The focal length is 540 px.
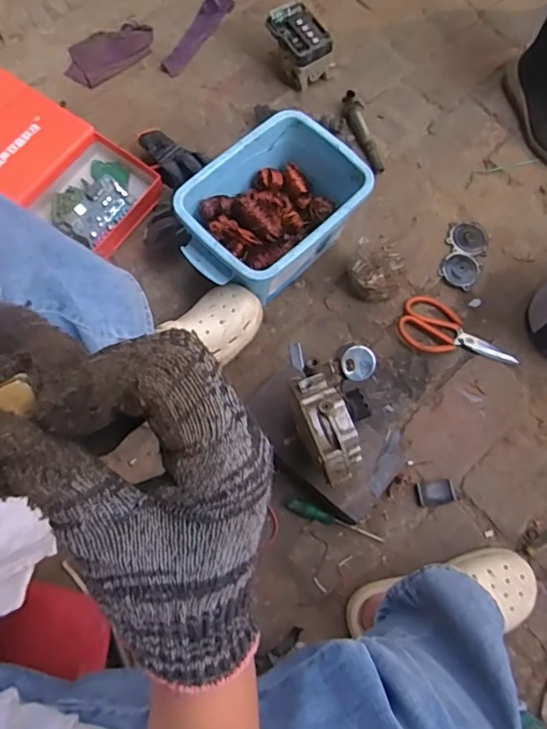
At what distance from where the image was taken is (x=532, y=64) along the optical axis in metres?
0.943

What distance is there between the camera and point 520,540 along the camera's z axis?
0.752 meters

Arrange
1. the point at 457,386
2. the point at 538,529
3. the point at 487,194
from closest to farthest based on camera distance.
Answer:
the point at 538,529
the point at 457,386
the point at 487,194

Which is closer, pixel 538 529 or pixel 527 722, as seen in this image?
pixel 527 722

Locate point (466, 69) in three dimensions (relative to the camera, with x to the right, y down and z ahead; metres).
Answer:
(0.377, -0.578, 1.050)

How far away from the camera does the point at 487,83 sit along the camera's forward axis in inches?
40.49

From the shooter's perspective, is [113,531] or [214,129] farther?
[214,129]

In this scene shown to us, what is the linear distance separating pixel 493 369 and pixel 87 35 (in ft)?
3.350

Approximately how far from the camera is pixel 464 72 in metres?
1.048

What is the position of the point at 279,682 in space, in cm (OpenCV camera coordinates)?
(0.4, 22.2, 37.5)

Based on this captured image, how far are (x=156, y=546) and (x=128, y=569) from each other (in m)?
0.014

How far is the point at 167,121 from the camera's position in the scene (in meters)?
1.009

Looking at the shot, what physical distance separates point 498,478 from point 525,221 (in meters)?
0.456

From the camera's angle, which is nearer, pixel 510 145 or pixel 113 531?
pixel 113 531

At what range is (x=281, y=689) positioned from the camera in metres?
0.367

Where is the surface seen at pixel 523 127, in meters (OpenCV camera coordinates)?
(0.462, -0.439, 0.992)

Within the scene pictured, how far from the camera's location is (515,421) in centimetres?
82.4

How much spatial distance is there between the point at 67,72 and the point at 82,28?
111 mm

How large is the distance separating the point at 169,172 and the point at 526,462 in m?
0.731

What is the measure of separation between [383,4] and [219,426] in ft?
4.037

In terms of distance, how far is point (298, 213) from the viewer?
34.78 inches

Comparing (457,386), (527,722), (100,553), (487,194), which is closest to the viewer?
(100,553)

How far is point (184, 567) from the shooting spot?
0.180m
